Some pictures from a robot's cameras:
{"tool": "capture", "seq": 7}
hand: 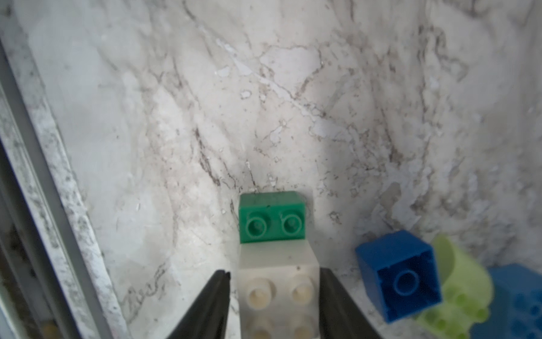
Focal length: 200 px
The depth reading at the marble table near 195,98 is 0.103m.
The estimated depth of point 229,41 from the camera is 0.100m.
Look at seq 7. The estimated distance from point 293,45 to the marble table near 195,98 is 0.056m.
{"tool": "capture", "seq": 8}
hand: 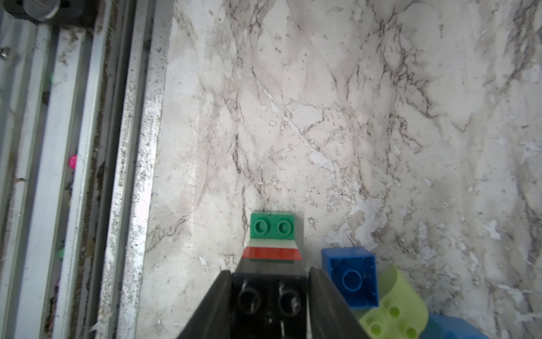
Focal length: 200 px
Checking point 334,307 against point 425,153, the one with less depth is point 334,307.
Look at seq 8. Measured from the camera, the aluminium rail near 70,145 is 0.166m away.
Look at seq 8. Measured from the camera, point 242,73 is 0.172m away.
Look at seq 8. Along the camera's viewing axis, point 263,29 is 0.175m out.
